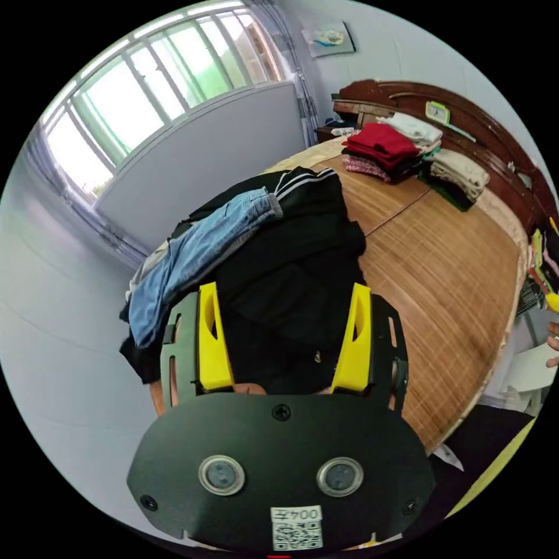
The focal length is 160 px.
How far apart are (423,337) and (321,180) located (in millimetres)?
559

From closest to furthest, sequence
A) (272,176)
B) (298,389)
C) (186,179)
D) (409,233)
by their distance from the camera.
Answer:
(298,389) < (409,233) < (272,176) < (186,179)

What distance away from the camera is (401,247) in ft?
1.516

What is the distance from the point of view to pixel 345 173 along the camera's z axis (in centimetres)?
71.9

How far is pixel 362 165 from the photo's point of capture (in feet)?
2.118

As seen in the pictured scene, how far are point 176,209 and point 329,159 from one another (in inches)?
54.98

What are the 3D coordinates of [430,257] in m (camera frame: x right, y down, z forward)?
(0.498, -0.095, 0.418)

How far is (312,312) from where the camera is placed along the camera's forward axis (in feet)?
1.201

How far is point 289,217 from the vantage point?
383 mm

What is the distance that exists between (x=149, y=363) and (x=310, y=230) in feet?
2.224

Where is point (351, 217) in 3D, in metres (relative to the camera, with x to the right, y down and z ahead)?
(0.262, -0.259, 0.568)

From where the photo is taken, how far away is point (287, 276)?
14.38 inches

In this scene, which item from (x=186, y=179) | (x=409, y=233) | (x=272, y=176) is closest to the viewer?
(x=409, y=233)

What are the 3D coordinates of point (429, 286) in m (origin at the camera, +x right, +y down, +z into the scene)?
(0.448, 0.003, 0.384)

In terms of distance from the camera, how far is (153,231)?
49.97 inches

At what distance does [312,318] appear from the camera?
1.195ft

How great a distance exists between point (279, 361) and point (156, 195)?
1650 mm

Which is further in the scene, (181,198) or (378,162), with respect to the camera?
(181,198)

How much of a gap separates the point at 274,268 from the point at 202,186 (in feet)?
4.923

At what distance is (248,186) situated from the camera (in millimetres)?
785

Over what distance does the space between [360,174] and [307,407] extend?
976mm

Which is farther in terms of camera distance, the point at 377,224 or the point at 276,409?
the point at 377,224

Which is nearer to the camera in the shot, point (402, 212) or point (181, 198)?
point (402, 212)
